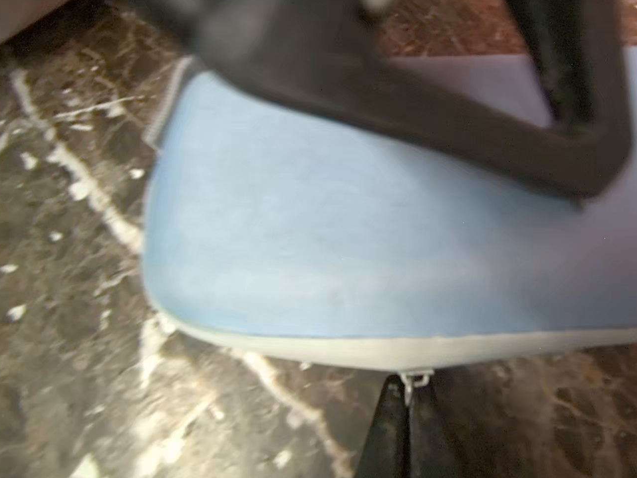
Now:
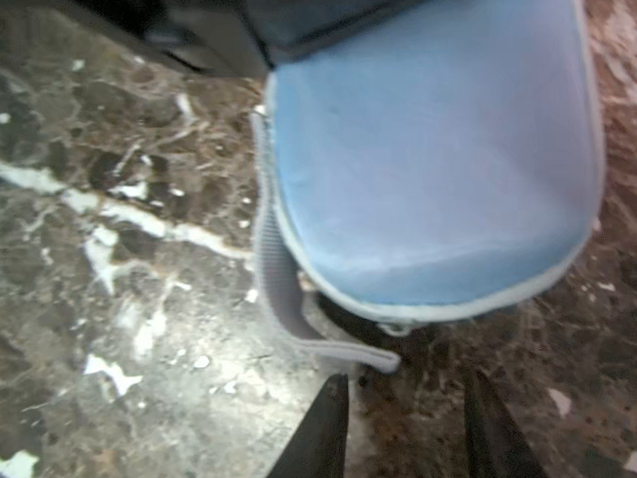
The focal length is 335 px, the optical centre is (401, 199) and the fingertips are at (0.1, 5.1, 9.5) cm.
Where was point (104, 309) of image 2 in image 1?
[127, 404]
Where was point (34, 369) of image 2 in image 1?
[25, 447]
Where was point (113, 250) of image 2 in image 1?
[167, 339]
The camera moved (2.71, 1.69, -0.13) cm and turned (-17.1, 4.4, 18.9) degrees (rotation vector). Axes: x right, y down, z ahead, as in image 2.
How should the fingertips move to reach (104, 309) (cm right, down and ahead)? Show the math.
Same point in image 1: (127, 404)
Lens distortion: small, but non-square pixels can throw off triangulation
Depth by eye: about 11.1 cm
Right of the camera: about -9.9 cm
Down from the camera: about 3.4 cm
Offset = (right, down, depth) - fingertips = (-9.9, 3.4, 11.1) - (0.1, 5.1, 9.5) = (-10.0, -1.7, 1.6) cm
Would the fingertips close on that exact spot? no
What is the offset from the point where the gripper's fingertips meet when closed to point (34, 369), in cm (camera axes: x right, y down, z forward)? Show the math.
Same point in image 1: (25, 447)
Lens distortion: small, but non-square pixels can throw off triangulation
Depth by eye: about 10.9 cm
Right of the camera: about -12.0 cm
Down from the camera: about 5.2 cm
Offset = (right, down, depth) - fingertips = (-12.0, 5.2, 10.9) - (0.1, 5.1, 9.5) = (-12.1, 0.1, 1.4) cm
Would the fingertips close on that exact spot? no
